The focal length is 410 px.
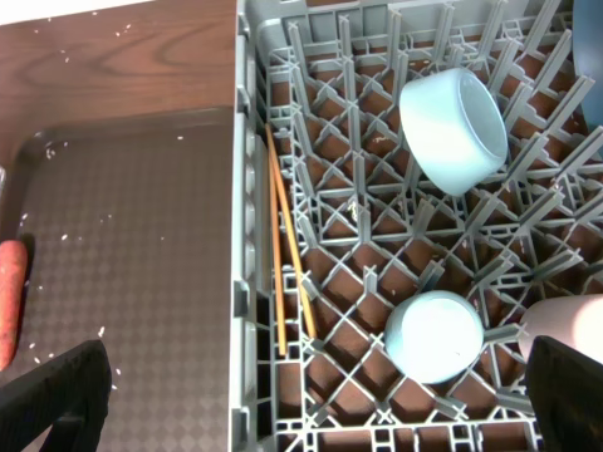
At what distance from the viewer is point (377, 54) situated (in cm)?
48.1

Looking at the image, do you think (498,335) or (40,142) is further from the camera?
(40,142)

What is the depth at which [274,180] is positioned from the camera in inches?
17.47

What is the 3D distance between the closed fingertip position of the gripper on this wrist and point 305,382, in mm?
308

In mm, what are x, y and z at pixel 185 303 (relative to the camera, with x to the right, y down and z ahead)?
(-121, 80, 430)

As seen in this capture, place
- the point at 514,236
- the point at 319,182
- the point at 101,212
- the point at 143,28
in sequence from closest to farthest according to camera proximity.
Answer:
the point at 514,236
the point at 319,182
the point at 101,212
the point at 143,28

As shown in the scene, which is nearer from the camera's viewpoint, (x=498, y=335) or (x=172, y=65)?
(x=498, y=335)

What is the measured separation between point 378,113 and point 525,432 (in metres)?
0.345

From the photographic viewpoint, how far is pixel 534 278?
0.371m

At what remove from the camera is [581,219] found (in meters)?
0.372

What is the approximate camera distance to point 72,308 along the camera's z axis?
448 millimetres

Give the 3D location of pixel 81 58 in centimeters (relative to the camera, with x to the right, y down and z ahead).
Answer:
(-30.6, -23.3, 57.5)

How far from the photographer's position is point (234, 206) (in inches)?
13.82

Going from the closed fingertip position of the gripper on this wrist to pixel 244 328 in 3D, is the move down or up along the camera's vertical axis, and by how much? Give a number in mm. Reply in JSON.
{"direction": "down", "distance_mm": 46}

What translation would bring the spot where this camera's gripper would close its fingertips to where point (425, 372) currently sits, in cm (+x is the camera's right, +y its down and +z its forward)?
(8.4, 7.0, 19.1)

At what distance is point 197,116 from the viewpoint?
0.505 m

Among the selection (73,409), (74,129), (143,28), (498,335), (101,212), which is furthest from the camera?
(143,28)

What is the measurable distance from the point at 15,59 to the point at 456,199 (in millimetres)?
630

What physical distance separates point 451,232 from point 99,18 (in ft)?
1.876

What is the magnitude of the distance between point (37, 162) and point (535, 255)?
0.584 m

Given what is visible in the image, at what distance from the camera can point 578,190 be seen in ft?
1.287

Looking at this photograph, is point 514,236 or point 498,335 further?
point 514,236

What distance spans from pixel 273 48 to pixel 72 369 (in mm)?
483

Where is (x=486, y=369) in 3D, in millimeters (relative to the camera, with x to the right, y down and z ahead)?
(167, 130, 359)

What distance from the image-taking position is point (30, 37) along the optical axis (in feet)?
1.978

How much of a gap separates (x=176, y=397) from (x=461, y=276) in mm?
301

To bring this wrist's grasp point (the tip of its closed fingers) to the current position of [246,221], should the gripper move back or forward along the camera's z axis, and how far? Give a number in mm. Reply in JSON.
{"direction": "forward", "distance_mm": 270}
